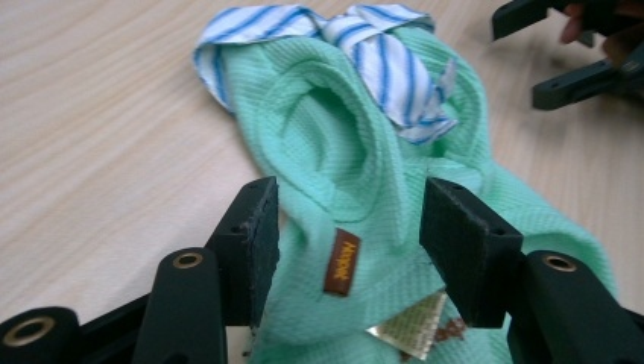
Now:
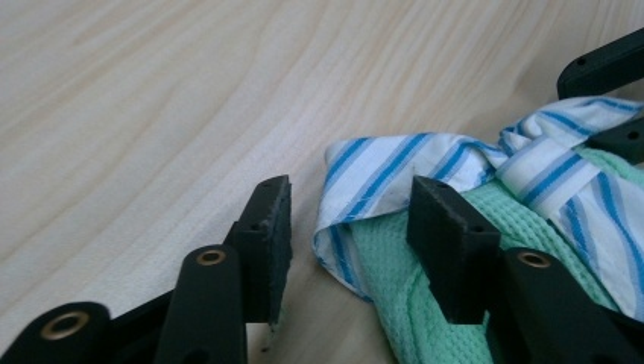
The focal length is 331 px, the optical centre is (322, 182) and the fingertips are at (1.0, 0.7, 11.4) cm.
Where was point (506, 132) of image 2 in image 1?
[337, 15]
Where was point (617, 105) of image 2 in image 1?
[410, 9]
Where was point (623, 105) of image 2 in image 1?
[414, 10]
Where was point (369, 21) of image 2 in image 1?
out of view
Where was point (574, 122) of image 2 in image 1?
[385, 12]
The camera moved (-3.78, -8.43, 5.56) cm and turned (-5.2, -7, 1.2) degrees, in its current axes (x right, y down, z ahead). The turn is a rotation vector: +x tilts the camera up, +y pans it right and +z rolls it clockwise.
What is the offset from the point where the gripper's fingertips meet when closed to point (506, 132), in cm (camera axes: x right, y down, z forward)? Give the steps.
Match in image 1: (337, 15)
Lens distortion: small
Without the rotation = (337, 15) rotated by (5.2, 7, -1.2) degrees = (376, -28)
Disparity in y = -28 - 132 = -160 px
Pixels from centre = -28 - 182 = -210 px
Depth = (focal length × move down - pixels from centre × move ahead) / disparity = (331 × (-8.43) - (-210) × 5.56) / (-160) = (-2790.33 - (-1167.6)) / (-160) = -1622.73 / (-160) = 10.1 cm
Right of the camera = (x - centre x) × depth / focal length = (506 - 322) × 10.1 / 331 = 5.6 cm
Down from the camera = (y - centre y) × depth / focal length = (132 - 182) × 10.1 / 331 = -1.5 cm
Offset = (right, down, depth) - fingertips = (5.6, -1.5, 10.1) - (1.0, 0.7, 11.4) = (4.6, -2.2, -1.3) cm
If I closed now, would that point be between the fingertips? no
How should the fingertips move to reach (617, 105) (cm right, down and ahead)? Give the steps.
Match in image 1: (410, 9)
Lens distortion: small
Without the rotation = (410, 9) rotated by (5.2, 7, -1.2) degrees = (457, -42)
Disparity in x = 457 - 617 = -160 px
Pixels from centre = 457 - 322 = 135 px
Depth = (focal length × move right - pixels from centre × move ahead) / disparity = (331 × (-3.78) - 135 × 5.56) / (-160) = (-1251.18 - 750.6) / (-160) = -2001.78 / (-160) = 12.5 cm
Right of the camera ≈ 11.3 cm
Down from the camera ≈ -2.9 cm
Offset = (right, down, depth) - fingertips = (11.3, -2.9, 12.5) - (1.0, 0.7, 11.4) = (10.3, -3.6, 1.1) cm
If I closed now, would that point be between the fingertips? no
